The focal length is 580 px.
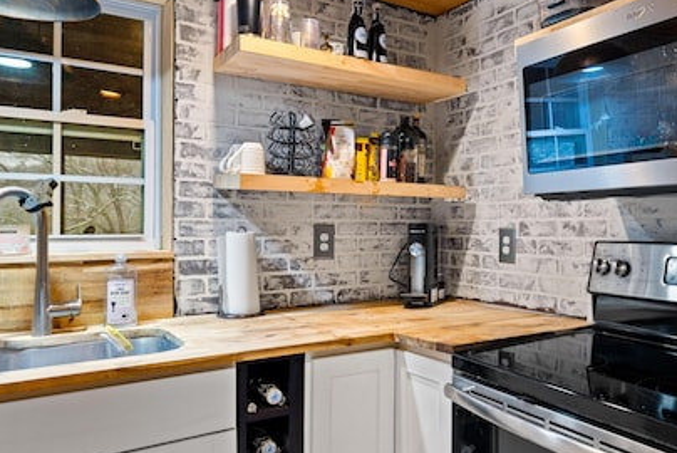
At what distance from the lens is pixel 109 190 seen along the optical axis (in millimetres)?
2143

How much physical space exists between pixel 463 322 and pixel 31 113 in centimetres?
156

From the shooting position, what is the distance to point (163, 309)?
2.07 metres

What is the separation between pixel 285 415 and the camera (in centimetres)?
163

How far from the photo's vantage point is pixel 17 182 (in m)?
2.02

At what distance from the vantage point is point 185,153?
2.14 meters

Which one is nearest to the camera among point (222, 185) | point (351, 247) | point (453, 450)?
point (453, 450)

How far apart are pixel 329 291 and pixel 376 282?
0.74ft

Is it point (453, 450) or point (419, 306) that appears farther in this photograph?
point (419, 306)

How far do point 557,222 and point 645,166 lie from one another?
69 centimetres

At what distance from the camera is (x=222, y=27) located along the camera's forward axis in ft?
6.91

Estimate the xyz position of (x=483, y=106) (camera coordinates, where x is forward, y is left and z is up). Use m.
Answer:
(2.36, -0.60, 0.50)

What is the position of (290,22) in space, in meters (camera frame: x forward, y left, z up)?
(2.15, 0.16, 0.73)

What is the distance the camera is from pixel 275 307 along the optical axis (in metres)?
2.28

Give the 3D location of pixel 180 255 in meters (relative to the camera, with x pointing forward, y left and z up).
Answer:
(2.12, 0.55, -0.11)

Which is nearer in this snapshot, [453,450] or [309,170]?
[453,450]

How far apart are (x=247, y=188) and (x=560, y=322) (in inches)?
45.1

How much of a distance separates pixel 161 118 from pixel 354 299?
1011 mm

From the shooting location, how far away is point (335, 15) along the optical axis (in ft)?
8.00

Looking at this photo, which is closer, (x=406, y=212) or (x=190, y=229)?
(x=190, y=229)

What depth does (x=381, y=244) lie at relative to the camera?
2.52 meters

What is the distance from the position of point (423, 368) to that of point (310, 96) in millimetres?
1232

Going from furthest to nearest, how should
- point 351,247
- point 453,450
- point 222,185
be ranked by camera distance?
point 351,247 → point 222,185 → point 453,450
